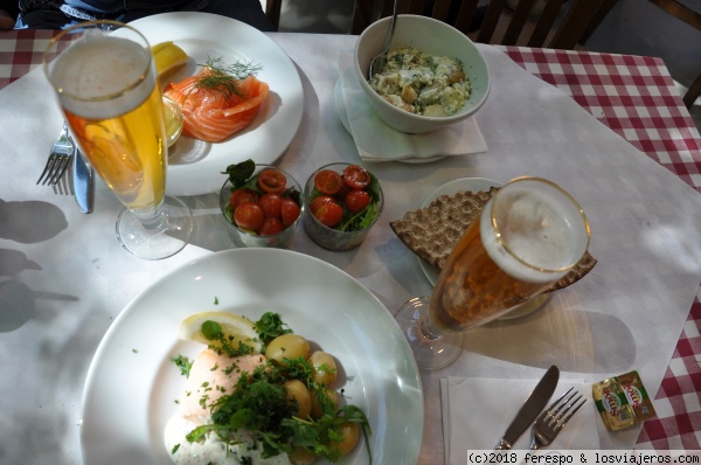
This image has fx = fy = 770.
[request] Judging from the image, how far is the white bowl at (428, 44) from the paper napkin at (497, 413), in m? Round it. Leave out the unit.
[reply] 0.42
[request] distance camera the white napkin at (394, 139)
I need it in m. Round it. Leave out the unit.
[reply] 0.83
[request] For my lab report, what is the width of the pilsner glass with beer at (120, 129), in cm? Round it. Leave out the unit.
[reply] 7
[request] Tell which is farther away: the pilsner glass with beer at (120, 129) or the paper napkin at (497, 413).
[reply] paper napkin
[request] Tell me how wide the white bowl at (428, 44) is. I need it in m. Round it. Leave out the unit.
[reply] 0.16
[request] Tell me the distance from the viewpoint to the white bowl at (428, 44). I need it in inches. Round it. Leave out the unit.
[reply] 34
